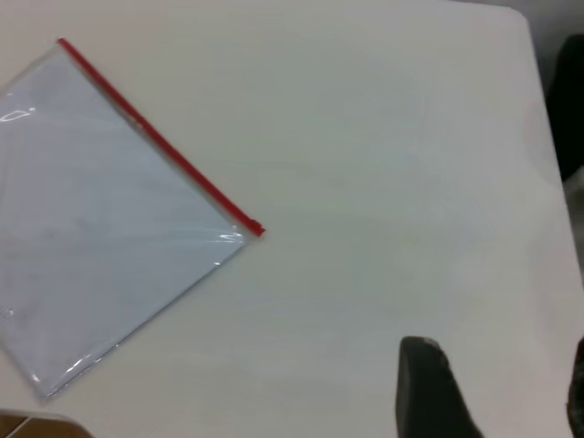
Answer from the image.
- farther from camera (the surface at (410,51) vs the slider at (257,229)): the surface at (410,51)
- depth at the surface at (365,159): 60.1 centimetres
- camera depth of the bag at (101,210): 55.2 centimetres
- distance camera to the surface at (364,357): 48.6 centimetres
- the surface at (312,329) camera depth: 49.7 centimetres
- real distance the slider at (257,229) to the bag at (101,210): 15.6 centimetres
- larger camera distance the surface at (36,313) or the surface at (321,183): the surface at (321,183)
